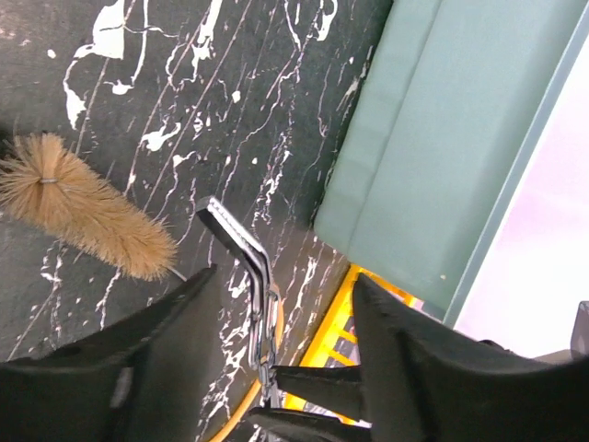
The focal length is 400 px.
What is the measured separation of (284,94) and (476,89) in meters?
0.142

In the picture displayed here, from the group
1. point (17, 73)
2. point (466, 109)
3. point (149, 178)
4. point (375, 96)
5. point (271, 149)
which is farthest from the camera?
point (375, 96)

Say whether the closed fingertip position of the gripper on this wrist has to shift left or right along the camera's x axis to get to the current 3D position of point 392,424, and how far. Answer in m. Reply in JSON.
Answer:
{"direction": "right", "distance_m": 0.027}

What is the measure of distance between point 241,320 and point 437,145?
0.207 m

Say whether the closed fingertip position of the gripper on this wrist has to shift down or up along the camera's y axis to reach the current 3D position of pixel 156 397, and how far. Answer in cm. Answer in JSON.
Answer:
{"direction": "down", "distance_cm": 1.7}

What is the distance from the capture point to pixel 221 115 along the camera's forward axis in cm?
20.9

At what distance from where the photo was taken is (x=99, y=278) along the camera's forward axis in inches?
7.16

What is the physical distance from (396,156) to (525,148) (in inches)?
3.57

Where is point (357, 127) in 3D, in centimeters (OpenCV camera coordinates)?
(5.4, -8.0, 34.1)

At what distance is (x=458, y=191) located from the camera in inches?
11.50

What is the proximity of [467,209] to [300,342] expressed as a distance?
279mm

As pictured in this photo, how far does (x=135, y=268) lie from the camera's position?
0.172m

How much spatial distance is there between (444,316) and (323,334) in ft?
0.831

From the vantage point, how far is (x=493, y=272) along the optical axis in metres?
0.729

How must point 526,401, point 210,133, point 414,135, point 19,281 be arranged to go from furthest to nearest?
point 414,135 → point 210,133 → point 19,281 → point 526,401

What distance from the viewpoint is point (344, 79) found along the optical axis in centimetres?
31.4

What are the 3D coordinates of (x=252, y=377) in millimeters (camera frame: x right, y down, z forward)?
(-42, 158, 400)

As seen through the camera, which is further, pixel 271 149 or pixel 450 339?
pixel 271 149

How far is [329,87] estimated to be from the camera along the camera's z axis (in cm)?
29.8

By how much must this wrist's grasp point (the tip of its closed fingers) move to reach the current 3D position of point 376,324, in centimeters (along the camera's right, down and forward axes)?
(2.6, 0.8, -4.5)

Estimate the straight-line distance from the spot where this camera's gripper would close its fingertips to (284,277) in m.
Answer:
0.220

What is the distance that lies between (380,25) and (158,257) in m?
0.266

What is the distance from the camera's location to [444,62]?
0.985ft

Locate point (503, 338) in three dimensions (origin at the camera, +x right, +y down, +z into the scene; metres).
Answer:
(0.383, 0.214, 0.725)

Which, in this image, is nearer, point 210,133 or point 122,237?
point 122,237

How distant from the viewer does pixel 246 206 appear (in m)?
0.264

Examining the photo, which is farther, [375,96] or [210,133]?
[375,96]
